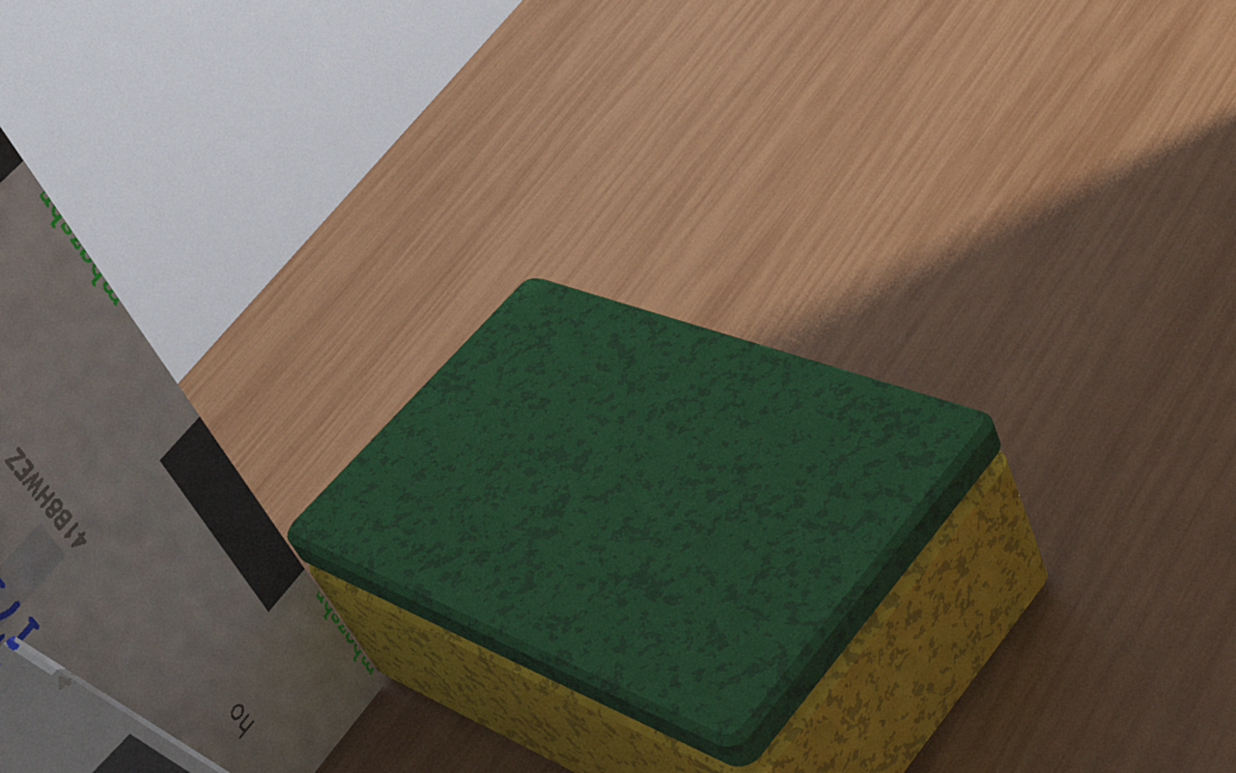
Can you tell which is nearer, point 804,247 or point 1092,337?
point 1092,337

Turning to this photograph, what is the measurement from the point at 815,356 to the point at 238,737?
10.7 cm

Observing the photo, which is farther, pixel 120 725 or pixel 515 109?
pixel 515 109

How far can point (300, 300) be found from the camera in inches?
16.05

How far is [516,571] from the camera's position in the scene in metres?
0.28

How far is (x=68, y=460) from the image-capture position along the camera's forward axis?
274 mm

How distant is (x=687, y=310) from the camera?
36.4 centimetres

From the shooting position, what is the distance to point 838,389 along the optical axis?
11.31 inches

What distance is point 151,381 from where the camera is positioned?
0.28 m

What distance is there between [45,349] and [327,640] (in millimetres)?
68

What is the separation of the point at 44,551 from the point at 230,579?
3.1cm

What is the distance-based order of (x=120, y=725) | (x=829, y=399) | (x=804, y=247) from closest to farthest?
(x=120, y=725) → (x=829, y=399) → (x=804, y=247)

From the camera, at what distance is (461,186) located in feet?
1.36

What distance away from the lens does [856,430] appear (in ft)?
0.92

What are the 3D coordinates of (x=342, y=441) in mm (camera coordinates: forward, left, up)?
(372, 47, -9)

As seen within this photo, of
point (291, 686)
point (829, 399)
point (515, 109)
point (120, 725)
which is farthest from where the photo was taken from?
point (515, 109)

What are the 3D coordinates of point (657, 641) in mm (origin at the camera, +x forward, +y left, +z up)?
(267, -5, -31)

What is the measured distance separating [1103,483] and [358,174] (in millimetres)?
416

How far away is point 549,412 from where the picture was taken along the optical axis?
0.30 metres

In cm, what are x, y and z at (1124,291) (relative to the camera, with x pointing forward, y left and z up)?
(32.9, -7.6, 1.4)

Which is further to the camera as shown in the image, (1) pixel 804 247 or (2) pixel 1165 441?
(1) pixel 804 247

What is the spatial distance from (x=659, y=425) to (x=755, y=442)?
0.02 m
